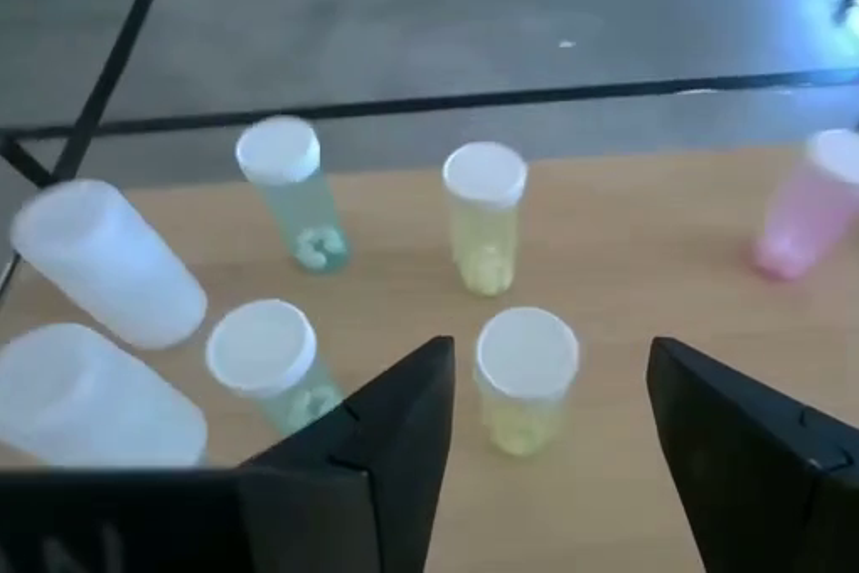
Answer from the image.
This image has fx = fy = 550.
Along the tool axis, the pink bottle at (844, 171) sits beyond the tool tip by 8.7cm.
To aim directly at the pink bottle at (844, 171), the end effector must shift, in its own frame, up.
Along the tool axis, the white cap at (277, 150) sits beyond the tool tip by 8.9cm.
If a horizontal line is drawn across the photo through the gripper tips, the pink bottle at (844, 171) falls above it.
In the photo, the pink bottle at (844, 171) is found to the right of the gripper.
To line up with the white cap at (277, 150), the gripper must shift left.
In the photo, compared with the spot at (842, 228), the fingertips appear lower.
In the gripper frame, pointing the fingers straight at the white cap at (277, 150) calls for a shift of 8.5cm left and 3.2cm up.
